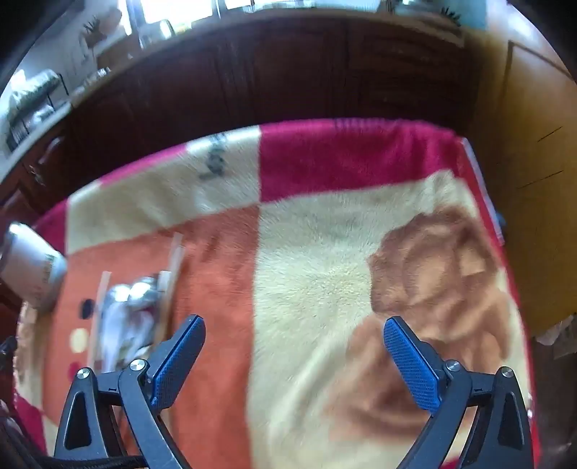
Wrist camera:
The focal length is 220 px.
(1) I'd like the distance from the camera to the surface at (195, 93).
a) 1423 mm
b) 946 mm
c) 629 mm
d) 2140 mm
Solution: c
(2) I'd like the distance from the camera to the surface at (273, 366).
a) 141 mm
b) 87 mm
Solution: a
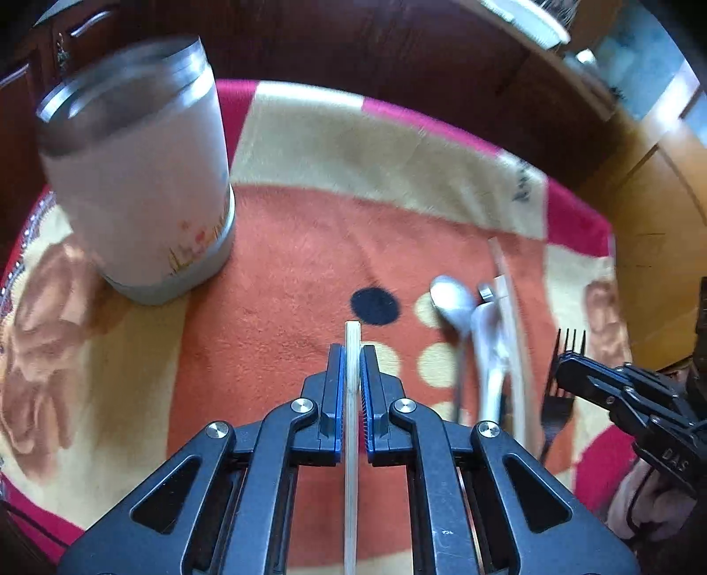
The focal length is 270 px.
(3) I'd like the distance from the camera to the surface at (324, 434).
a) 157 mm
b) 73 mm
c) 107 mm
Solution: b
(4) I'd like the distance from the camera to the surface at (178, 404).
a) 120 mm
b) 251 mm
Solution: a
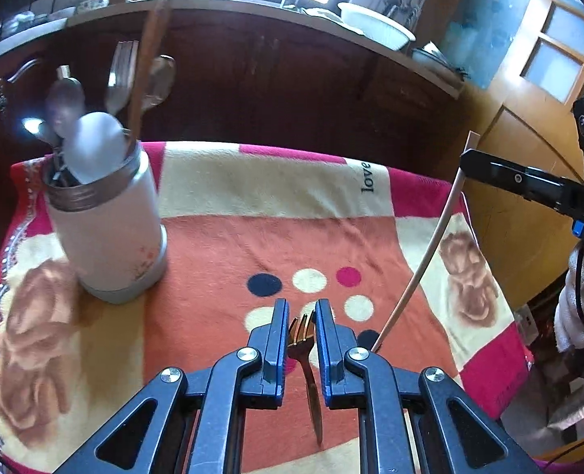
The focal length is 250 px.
(5) I'd like the distance from the camera to the surface at (420, 110).
a) 939 mm
b) 1733 mm
c) 508 mm
Solution: a
(6) I'd like the distance from the camera to the surface at (226, 308).
a) 1227 mm
b) 693 mm
c) 391 mm
d) 221 mm
Solution: d
